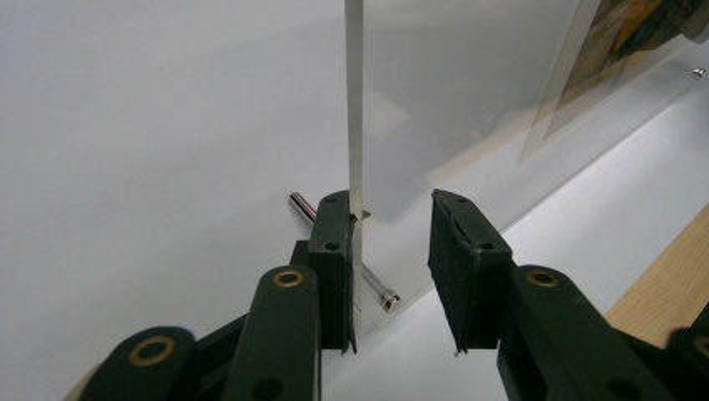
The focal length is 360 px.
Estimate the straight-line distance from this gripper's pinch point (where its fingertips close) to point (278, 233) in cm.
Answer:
6.4

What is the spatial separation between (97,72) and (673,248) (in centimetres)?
32.2

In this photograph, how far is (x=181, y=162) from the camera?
169 millimetres

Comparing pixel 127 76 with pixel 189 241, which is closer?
pixel 189 241

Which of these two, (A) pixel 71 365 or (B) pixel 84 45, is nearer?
(A) pixel 71 365

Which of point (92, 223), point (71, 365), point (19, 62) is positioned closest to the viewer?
point (71, 365)

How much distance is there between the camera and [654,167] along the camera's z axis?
229mm

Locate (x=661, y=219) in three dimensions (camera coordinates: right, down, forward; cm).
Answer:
(17.7, 1.1, 20.6)

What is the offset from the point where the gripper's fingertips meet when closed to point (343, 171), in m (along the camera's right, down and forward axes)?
(-0.015, -0.021, 0.071)

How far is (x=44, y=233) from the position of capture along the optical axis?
0.464 ft

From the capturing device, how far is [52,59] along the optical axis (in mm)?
189

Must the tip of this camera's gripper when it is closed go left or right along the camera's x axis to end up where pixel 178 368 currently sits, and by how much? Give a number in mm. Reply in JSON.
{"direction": "left", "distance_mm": 37}

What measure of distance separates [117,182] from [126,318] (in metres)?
0.061

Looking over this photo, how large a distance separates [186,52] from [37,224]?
0.393ft

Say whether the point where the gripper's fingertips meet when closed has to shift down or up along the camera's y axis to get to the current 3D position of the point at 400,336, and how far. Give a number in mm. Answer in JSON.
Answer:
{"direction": "down", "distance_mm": 48}

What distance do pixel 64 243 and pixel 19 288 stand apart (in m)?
0.020

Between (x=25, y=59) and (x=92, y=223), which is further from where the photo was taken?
(x=25, y=59)

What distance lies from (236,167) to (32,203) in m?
0.082

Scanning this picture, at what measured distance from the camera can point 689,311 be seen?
17.3 cm

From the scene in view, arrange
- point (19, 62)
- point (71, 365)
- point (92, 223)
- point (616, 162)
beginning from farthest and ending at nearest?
point (616, 162) → point (19, 62) → point (92, 223) → point (71, 365)

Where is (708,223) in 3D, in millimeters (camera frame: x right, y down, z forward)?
(206, 14, 209)

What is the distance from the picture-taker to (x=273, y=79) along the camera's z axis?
21.0 cm

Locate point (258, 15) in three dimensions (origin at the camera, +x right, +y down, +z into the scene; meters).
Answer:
(-0.063, -0.122, 0.239)

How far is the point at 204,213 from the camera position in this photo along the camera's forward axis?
0.517 ft

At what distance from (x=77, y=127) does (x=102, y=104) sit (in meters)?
0.018

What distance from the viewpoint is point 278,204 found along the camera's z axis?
16.6cm

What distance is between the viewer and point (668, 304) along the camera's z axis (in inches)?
6.83
